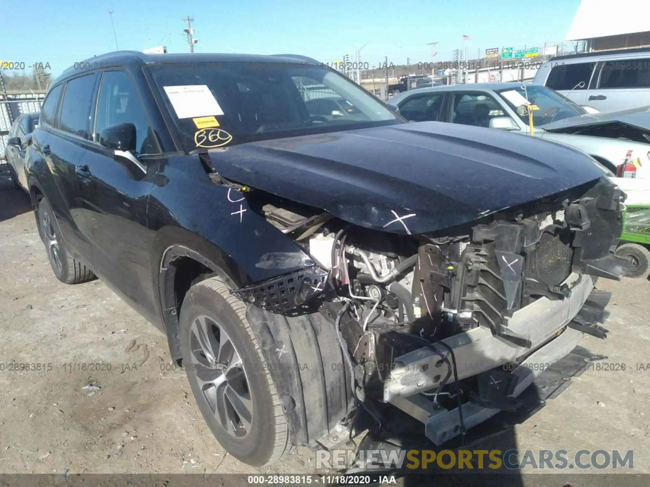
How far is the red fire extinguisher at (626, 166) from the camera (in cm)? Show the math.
Opposite edges: (628, 150), (628, 178)
Real size ≈ 26.1 cm
Size in pixels = 178 - 150 = 28 px
Focal length ≈ 500 px
Depth = focal length × real size / size in pixels = 500 × 26.1 / 28 = 466.1 cm
